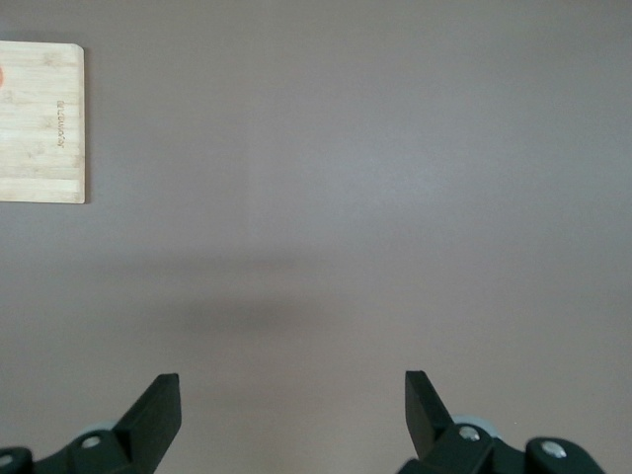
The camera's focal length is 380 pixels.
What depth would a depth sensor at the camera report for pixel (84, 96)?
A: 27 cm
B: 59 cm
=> B
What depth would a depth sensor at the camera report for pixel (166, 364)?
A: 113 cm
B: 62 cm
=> B
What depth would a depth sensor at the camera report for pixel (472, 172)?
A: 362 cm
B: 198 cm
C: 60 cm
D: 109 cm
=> C
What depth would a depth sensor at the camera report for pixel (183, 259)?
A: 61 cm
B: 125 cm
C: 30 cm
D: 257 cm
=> A
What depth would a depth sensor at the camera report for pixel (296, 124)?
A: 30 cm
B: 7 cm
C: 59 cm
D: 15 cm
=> C
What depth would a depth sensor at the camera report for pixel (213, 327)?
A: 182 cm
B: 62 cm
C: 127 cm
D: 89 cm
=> B
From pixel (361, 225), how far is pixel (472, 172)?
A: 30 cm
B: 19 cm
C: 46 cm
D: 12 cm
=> B
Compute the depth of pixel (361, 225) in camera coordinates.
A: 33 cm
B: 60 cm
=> B
